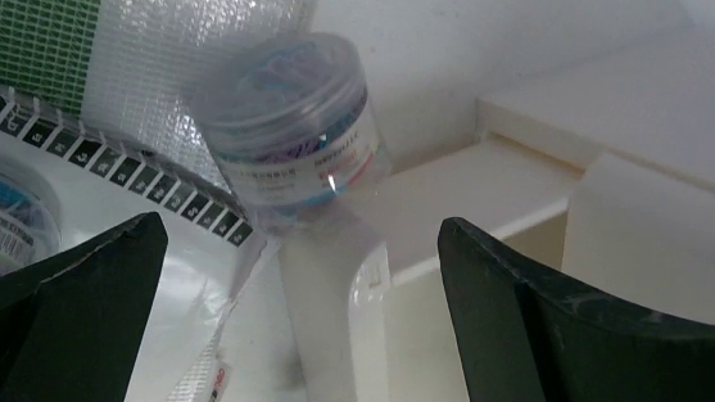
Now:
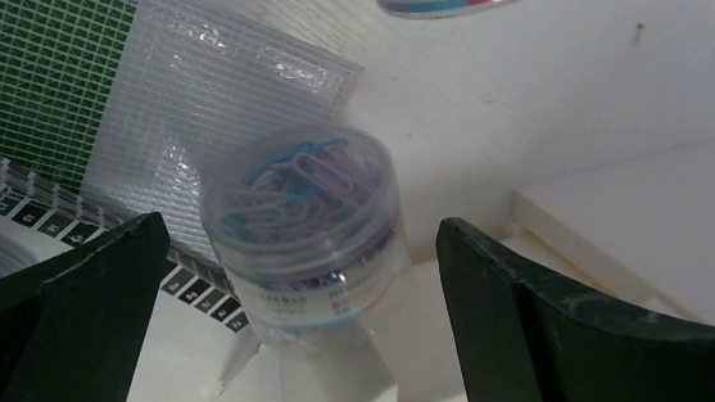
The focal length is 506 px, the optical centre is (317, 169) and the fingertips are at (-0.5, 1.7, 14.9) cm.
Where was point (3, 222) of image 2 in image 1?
[15, 144]
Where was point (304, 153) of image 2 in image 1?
[278, 58]
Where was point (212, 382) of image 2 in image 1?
[221, 300]
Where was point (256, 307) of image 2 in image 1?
[248, 191]
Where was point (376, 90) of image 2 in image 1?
[336, 7]
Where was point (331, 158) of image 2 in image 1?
[302, 60]
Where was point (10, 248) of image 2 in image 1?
[23, 168]
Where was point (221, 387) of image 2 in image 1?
[231, 303]
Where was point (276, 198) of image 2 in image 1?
[257, 98]
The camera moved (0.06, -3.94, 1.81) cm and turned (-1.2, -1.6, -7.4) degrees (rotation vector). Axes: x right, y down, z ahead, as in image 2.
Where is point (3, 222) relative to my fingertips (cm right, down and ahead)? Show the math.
Same point in image 1: (15, 144)
Lens distortion: small
With the camera's turn undone = (15, 144) rotated by (1.2, 1.6, 7.4) degrees = (40, 97)
Disparity in y = 97 - 222 = -125 px
Pixels from centre = 97 - 169 = -72 px
Depth = (focal length × move down - pixels from centre × move ahead) / disparity = (506 × (-3.94) - (-72) × 1.81) / (-125) = (-1993.64 - (-130.32)) / (-125) = -1863.32 / (-125) = 14.9 cm
Right of the camera ≈ -9.4 cm
Down from the camera ≈ 1.6 cm
From the fingertips = (right, down, depth) - fingertips = (-9.4, 1.6, 14.9) - (-0.5, 1.7, 14.9) = (-8.9, -0.1, 0.0) cm
If I closed now, would that point be between the fingertips? no
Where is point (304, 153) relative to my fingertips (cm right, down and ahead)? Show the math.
Same point in image 1: (278, 58)
Lens distortion: small
With the camera's turn undone = (278, 58) rotated by (1.2, 1.6, 7.4) degrees = (307, 44)
Disparity in y = 44 - 153 = -109 px
Pixels from centre = 44 - 169 = -125 px
Depth = (focal length × move down - pixels from centre × move ahead) / disparity = (506 × (-3.94) - (-125) × 1.81) / (-109) = (-1993.64 - (-226.25)) / (-109) = -1767.39 / (-109) = 16.2 cm
Right of the camera = (x - centre x) × depth / focal length = (304 - 317) × 16.2 / 506 = -0.4 cm
Down from the camera = (y - centre y) × depth / focal length = (153 - 169) × 16.2 / 506 = -0.5 cm
From the fingertips = (right, down, depth) - fingertips = (-0.4, -0.5, 16.2) - (-0.5, 1.7, 14.9) = (0.1, -2.2, 1.3) cm
If I closed now, would that point be between the fingertips? no
